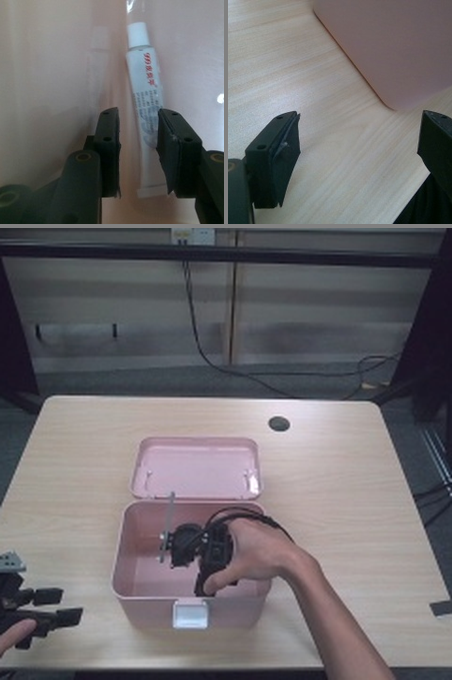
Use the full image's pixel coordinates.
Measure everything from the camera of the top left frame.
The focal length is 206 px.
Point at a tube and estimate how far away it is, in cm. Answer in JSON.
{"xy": [147, 99], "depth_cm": 14.0}
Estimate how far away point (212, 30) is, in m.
0.149
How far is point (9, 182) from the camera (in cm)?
6.5
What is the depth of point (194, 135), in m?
0.079
